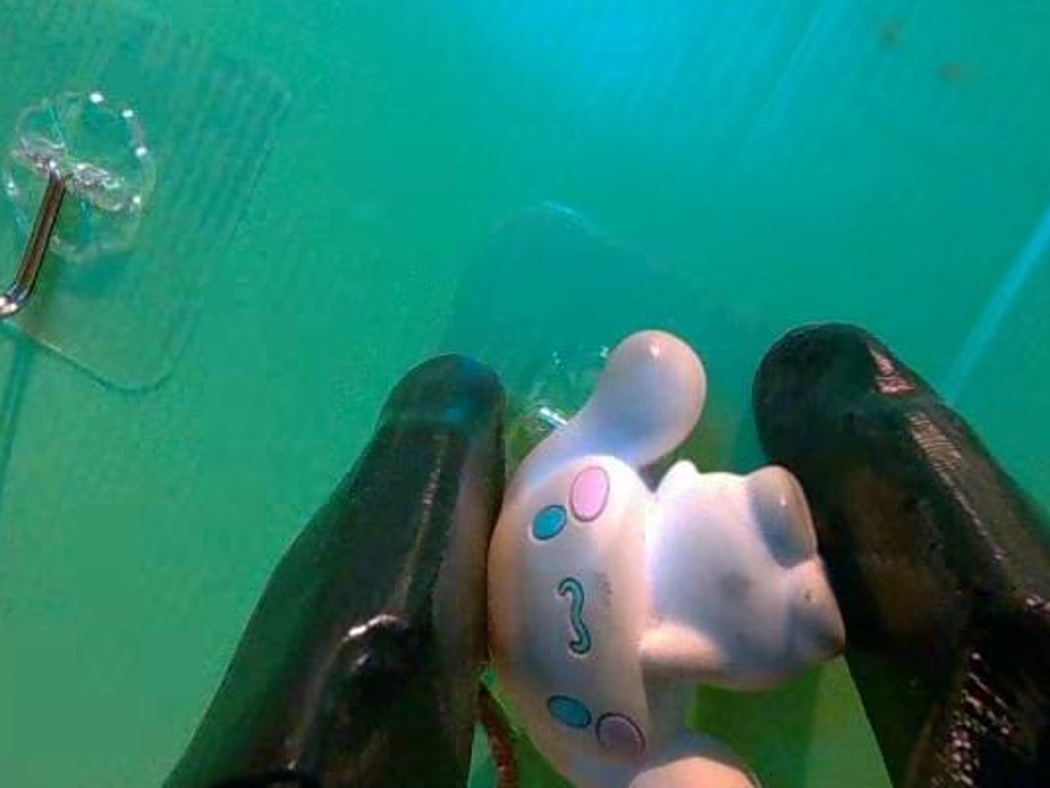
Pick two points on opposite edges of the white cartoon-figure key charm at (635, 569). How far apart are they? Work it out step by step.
Actual size ~ 3.6 cm
Opposite edges: (502, 512), (834, 655)
Size in the image = sqrt((834 - 502)**2 + (655 - 512)**2) = 361 px
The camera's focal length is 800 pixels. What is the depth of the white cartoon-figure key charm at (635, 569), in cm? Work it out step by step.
Distance = focal length * actual size / size in the image = 800 * 3.6 / 361 = 8.0 cm
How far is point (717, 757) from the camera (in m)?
0.083
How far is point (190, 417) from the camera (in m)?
0.124
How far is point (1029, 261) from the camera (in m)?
0.103
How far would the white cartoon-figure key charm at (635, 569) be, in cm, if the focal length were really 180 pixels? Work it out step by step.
Distance = focal length * actual size / size in the image = 180 * 3.6 / 361 = 1.8 cm
